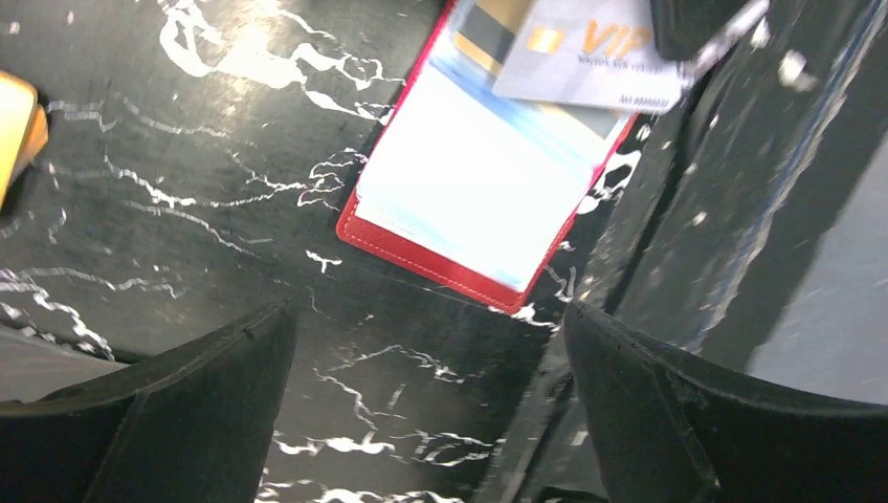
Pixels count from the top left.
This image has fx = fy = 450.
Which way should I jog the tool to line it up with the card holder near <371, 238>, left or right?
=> Left.
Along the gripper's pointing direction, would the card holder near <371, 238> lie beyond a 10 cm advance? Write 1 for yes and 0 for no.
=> 0
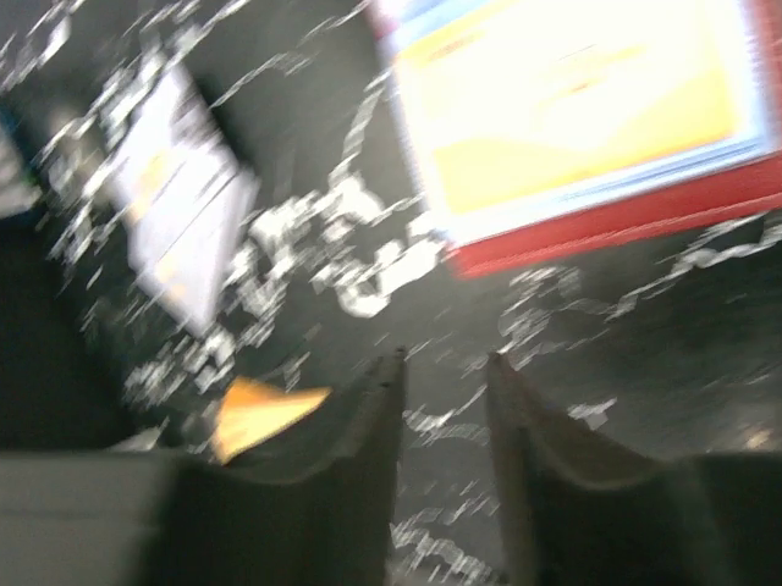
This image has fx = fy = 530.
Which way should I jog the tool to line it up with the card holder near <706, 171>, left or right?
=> Right.
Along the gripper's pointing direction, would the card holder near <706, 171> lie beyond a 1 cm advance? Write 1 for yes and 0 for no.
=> 1
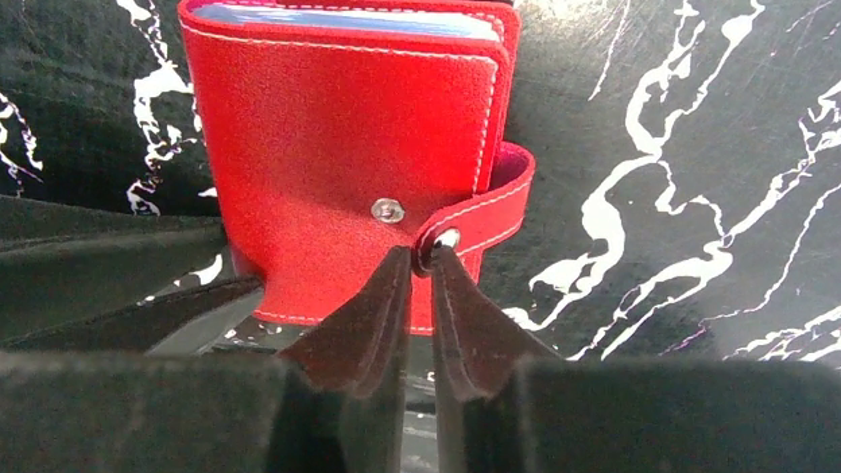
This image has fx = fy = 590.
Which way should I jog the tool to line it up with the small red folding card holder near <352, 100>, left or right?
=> Left.
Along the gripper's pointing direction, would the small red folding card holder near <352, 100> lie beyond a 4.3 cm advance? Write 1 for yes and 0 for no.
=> 0
